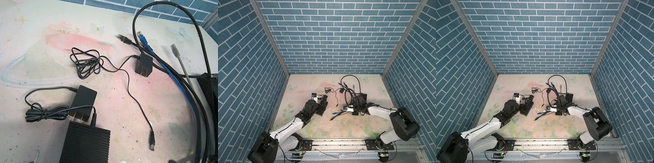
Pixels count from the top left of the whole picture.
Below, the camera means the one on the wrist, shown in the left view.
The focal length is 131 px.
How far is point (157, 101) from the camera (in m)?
0.310
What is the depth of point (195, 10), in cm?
61.5
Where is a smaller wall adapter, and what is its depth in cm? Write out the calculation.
Location: (144, 63)
Edge pixels: (140, 74), (149, 56)
Size in the image = sqrt((149 - 140)^2 + (74 - 56)^2) = 20 px
Actual size: about 5.4 cm
Depth = focal length * actual size / size in the image = 131 * 5.4 / 20 = 35.4 cm
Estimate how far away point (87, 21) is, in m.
0.397
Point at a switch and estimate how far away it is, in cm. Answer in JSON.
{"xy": [85, 145], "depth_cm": 18.9}
